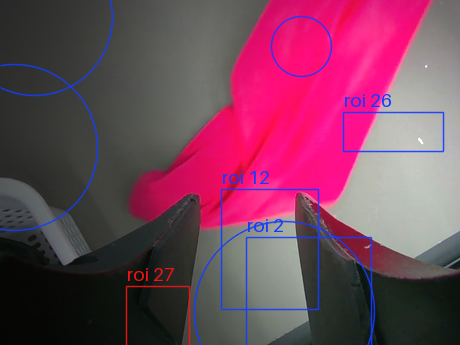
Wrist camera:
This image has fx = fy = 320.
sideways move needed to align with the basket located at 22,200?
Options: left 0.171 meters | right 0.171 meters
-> left 0.171 meters
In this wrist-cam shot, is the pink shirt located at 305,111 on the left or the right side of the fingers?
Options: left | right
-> right
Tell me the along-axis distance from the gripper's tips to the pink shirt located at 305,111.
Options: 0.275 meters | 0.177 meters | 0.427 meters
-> 0.177 meters
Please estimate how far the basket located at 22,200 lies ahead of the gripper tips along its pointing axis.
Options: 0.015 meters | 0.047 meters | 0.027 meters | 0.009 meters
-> 0.047 meters
